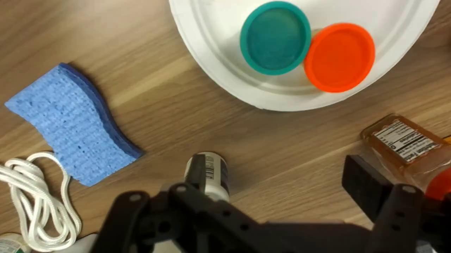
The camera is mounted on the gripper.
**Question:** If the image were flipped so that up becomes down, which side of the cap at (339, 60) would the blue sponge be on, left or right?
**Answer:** left

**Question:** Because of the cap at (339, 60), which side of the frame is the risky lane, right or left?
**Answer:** right

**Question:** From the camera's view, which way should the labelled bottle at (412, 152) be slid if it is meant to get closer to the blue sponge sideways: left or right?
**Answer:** left

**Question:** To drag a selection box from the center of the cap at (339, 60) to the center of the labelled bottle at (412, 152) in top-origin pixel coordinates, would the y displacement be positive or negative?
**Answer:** positive

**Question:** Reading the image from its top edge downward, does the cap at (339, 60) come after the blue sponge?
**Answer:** no

